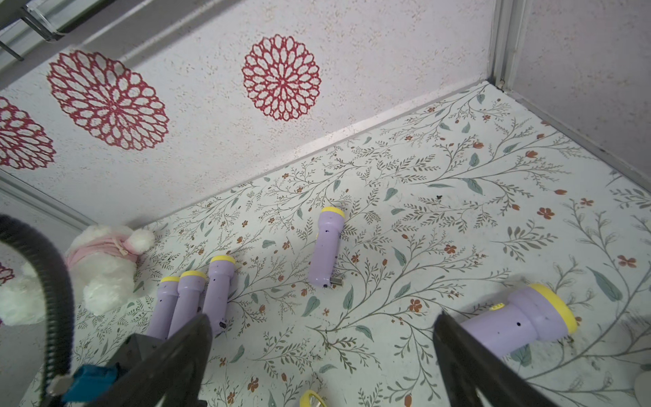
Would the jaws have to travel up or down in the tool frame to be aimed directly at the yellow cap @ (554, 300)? down
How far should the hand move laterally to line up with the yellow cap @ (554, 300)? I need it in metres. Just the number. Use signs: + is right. 0.221
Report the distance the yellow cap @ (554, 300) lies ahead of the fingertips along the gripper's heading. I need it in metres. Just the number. 0.094
